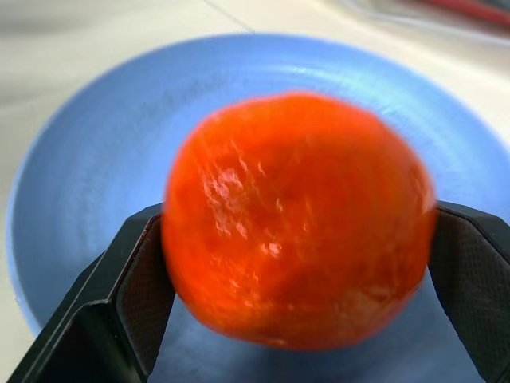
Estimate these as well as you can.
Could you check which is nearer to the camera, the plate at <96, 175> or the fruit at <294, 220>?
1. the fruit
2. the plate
1.
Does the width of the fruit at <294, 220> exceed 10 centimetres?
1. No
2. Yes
1.
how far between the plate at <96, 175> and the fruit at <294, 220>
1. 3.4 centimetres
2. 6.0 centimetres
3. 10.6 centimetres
3.
